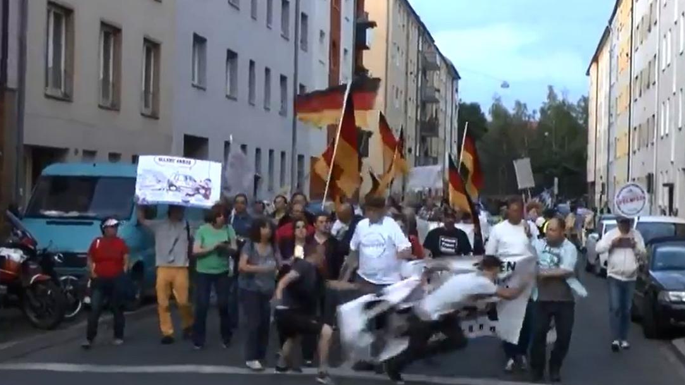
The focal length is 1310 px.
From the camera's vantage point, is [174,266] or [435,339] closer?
[435,339]

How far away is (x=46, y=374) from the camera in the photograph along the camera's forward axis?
42.1 ft

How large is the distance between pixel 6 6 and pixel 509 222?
1269cm

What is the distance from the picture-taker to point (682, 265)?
19.1m

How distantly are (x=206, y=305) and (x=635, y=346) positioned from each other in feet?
19.3

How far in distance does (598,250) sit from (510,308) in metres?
3.49

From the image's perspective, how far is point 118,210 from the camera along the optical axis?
19897 millimetres

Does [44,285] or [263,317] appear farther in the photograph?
[44,285]

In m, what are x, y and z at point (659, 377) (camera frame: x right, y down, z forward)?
(3.46, 2.03, 14.24)

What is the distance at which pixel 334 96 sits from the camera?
23297mm

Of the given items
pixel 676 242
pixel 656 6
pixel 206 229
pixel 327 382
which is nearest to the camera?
pixel 327 382

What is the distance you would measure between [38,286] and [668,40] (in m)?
38.4

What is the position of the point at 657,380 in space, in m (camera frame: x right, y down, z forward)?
(3.38, 2.02, 13.96)

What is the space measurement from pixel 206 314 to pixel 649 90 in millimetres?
46539

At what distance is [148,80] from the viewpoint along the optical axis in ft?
105

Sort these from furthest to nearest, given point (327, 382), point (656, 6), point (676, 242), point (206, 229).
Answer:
point (656, 6) → point (676, 242) → point (206, 229) → point (327, 382)

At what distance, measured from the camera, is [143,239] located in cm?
1987

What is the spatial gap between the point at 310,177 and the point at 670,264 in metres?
28.2

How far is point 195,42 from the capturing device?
1415 inches

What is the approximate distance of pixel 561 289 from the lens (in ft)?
43.2

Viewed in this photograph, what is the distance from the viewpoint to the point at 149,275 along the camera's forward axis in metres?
20.2

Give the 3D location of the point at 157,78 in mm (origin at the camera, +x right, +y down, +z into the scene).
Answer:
(-4517, -2801, 32189)

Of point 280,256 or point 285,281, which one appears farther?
point 280,256
